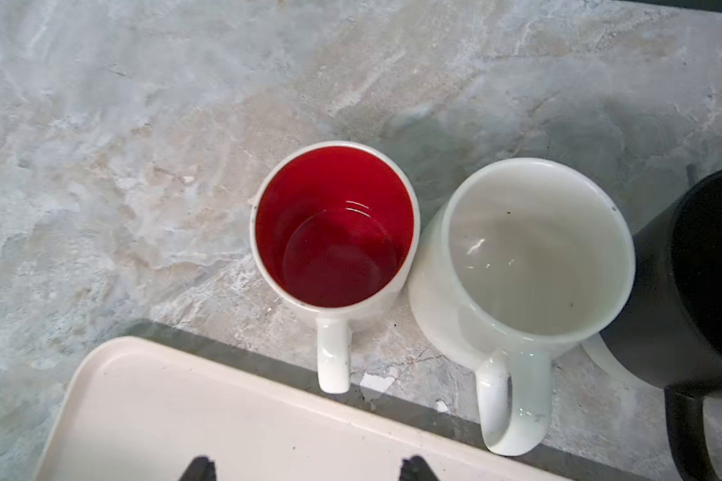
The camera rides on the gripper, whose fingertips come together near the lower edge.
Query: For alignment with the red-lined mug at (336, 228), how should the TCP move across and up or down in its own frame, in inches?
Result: In the gripper frame, pointing the fingers straight at the red-lined mug at (336, 228) calls for a shift of 1.0 in to the right and 1.5 in down.
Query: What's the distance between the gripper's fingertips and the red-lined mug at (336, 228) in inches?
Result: The straight-line distance between the gripper tips and the red-lined mug at (336, 228) is 7.9 in.
